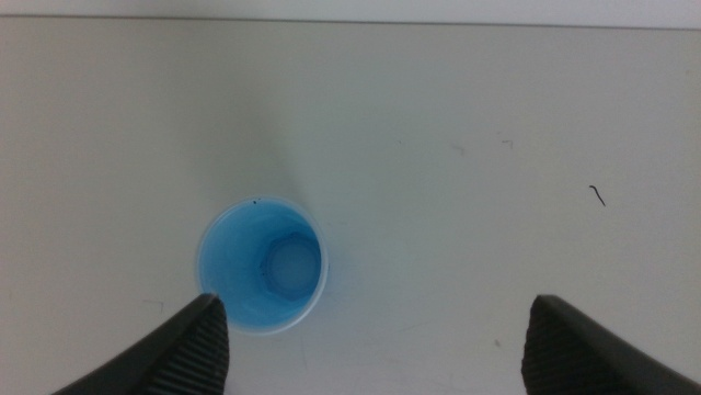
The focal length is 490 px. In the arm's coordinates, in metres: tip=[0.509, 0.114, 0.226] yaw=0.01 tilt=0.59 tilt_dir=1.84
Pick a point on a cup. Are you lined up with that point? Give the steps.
Cup: at (261, 264)
Where the gripper would land: (417, 312)
Gap right in the picture ≈ -0.103 m
Gap up in the picture ≈ 0.031 m
Picture right, in the arm's axes = (cos(yaw), sin(yaw)) = (cos(0.01), sin(0.01)) = (1.000, 0.010)
Picture up, in the arm's axes = (-sin(yaw), cos(yaw)) = (-0.010, 1.000)
Move = gap right · picture right + gap up · picture up = -0.103 · (1.000, 0.010) + 0.031 · (-0.010, 1.000) = (-0.103, 0.030) m
New position = tip + move = (0.509, 0.114) + (-0.103, 0.030) = (0.406, 0.144) m
Distance to move = √((-0.103)² + 0.030²) = 0.107 m
Lined up (within 0.02 m)? 0.107 ≥ 0.02, so no
